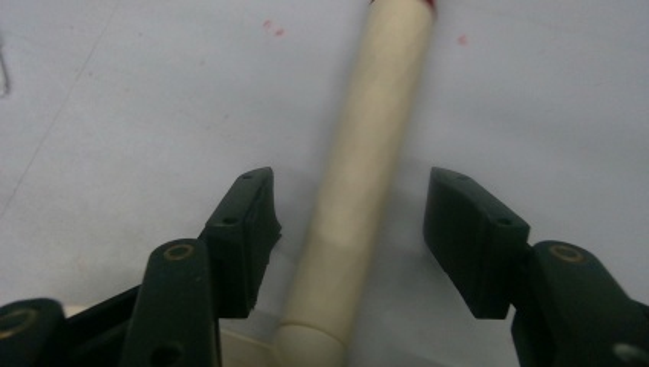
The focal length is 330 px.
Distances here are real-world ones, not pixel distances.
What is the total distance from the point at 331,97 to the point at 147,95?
0.069 m

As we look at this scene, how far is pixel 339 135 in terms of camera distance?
11.2 centimetres

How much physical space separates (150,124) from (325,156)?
65mm

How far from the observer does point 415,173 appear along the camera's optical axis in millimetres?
118

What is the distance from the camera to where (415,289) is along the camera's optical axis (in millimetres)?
109

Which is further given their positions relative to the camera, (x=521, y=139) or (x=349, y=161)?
(x=521, y=139)

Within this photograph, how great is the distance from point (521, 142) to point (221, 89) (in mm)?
113

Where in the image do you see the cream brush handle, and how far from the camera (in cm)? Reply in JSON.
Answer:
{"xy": [368, 153], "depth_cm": 10.5}

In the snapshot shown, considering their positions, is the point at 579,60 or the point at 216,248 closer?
the point at 216,248

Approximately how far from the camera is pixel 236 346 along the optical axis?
0.097 m

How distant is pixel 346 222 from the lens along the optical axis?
8.6cm

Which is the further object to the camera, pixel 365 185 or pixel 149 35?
pixel 149 35

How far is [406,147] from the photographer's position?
0.394 feet

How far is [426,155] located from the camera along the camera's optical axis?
0.392 ft

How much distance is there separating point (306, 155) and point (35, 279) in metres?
0.099

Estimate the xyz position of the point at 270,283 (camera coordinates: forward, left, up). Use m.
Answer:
(0.109, 0.018, -0.033)

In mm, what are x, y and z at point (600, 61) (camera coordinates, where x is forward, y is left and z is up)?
(128, -108, 47)

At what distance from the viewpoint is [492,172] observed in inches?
4.65
